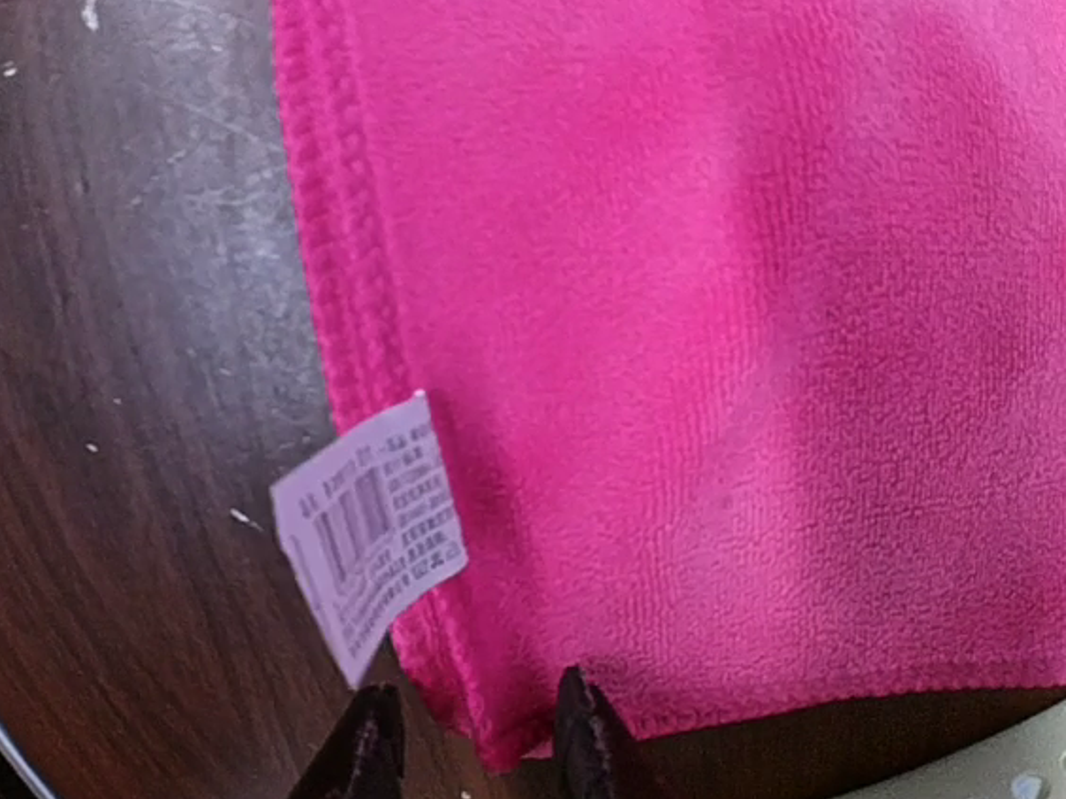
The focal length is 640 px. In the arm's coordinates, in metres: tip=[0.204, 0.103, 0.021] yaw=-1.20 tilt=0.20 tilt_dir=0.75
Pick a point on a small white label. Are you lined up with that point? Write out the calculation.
Small white label: pixel (367, 516)
Spot straight below the gripper: (483, 691)
Offset right in the image ≈ -0.013 m
Offset up in the image ≈ 0.039 m
Image right, in the arm's axes = (cos(yaw), sin(yaw)) = (cos(-1.20), sin(-1.20)) = (0.362, -0.932)
Image up, in the arm's axes = (-sin(yaw), cos(yaw)) = (0.932, 0.362)
Move = offset right * image right + offset up * image up = -0.013 * (0.362, -0.932) + 0.039 * (0.932, 0.362) = (0.032, 0.026) m
Goal = tip + move = (0.204, 0.103) + (0.032, 0.026) = (0.236, 0.129) m
Length of the move = sqrt(0.032^2 + 0.026^2) = 0.041 m
Lined up (within 0.02 m)? 0.041 >= 0.02, so no
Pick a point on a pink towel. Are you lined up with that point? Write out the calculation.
Pink towel: pixel (694, 201)
Spot straight below the gripper: (483, 691)
Offset right in the image ≈ 0.028 m
Offset up in the image ≈ 0.077 m
Image right, in the arm's axes = (cos(yaw), sin(yaw)) = (cos(-1.20), sin(-1.20)) = (0.362, -0.932)
Image up, in the arm's axes = (-sin(yaw), cos(yaw)) = (0.932, 0.362)
Move = offset right * image right + offset up * image up = 0.028 * (0.362, -0.932) + 0.077 * (0.932, 0.362) = (0.082, 0.002) m
Goal = tip + move = (0.204, 0.103) + (0.082, 0.002) = (0.286, 0.105) m
Length of the move = sqrt(0.082^2 + 0.002^2) = 0.082 m
Lined up (within 0.02 m)? 0.082 >= 0.02, so no
